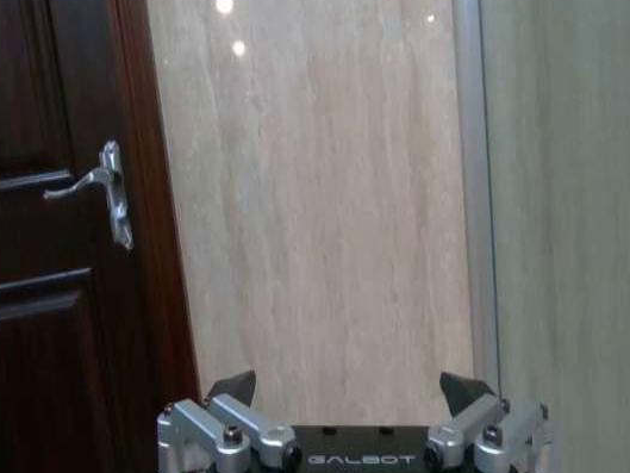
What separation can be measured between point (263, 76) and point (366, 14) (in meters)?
0.184

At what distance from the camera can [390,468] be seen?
4.86 inches

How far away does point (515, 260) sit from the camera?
2.015 ft

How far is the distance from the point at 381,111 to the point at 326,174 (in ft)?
0.397

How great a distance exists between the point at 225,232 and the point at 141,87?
0.205m

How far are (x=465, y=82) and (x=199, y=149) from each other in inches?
17.41

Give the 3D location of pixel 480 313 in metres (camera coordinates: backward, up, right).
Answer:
(-0.639, -0.098, 0.279)

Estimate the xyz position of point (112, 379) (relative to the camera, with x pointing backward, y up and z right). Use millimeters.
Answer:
(-734, -202, -382)

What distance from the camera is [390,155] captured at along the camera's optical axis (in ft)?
2.143

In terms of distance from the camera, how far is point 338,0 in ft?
2.077

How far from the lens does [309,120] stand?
0.640 meters

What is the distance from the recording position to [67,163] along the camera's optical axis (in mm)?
702

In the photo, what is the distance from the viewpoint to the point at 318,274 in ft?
2.156

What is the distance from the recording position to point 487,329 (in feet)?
2.075

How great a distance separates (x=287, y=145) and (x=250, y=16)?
161mm

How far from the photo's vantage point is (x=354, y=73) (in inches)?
25.26

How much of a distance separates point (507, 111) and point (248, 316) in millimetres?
495

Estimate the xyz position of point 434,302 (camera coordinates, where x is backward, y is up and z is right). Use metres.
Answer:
(-0.672, -0.086, 0.210)
